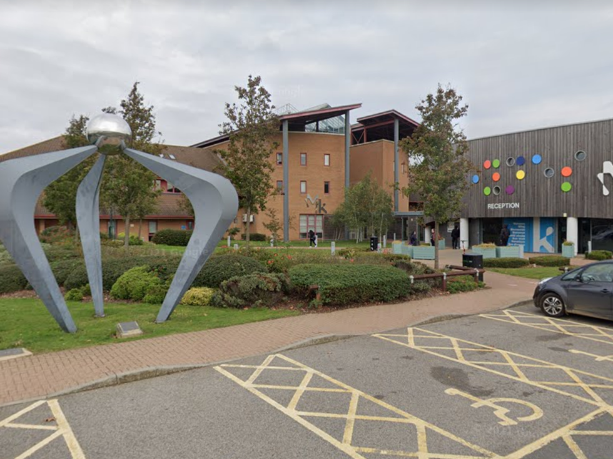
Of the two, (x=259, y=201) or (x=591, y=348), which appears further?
(x=259, y=201)

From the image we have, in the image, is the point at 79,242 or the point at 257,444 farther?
the point at 79,242

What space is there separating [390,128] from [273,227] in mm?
25731

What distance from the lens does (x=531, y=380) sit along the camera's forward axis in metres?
5.61

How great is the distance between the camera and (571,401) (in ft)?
16.1

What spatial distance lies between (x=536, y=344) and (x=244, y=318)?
229 inches

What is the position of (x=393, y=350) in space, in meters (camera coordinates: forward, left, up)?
(7.11, -1.49, -2.07)

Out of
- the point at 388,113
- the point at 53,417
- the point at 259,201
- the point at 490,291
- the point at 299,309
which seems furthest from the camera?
the point at 388,113

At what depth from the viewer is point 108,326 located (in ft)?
27.9

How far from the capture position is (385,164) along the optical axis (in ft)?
145

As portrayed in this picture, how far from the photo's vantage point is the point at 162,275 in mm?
12100

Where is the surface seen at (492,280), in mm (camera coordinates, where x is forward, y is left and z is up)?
(15519, -7024, -1933)

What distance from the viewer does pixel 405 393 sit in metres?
5.26

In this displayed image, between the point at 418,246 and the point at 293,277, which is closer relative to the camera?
the point at 293,277

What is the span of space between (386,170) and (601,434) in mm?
41593

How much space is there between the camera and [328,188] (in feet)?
144

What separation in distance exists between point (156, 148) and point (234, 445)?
1842 centimetres

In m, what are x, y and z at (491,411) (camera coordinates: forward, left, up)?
(4.70, -2.11, -2.08)

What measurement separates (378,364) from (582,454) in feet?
9.86

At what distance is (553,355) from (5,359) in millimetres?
8619

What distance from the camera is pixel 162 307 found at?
29.2ft

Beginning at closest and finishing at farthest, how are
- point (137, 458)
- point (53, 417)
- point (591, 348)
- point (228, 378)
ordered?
1. point (137, 458)
2. point (53, 417)
3. point (228, 378)
4. point (591, 348)

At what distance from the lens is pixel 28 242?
729cm
